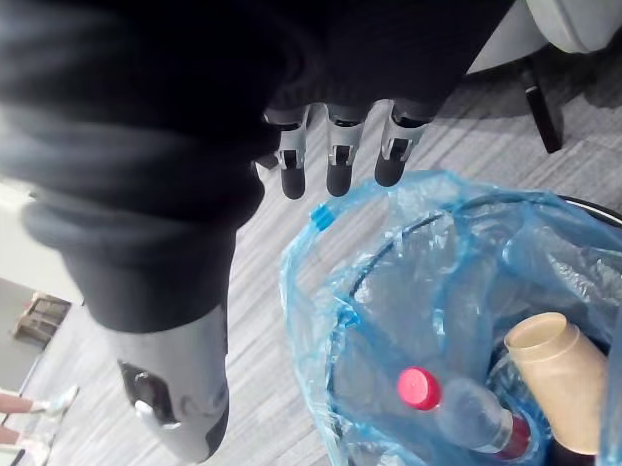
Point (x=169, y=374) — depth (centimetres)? 6.2 cm
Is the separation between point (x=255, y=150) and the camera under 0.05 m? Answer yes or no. no
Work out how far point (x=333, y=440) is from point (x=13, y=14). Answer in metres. 0.262 m
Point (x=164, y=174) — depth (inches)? 1.9 in
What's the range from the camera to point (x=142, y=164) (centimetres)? 4.6 cm
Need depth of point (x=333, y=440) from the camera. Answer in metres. 0.218 m
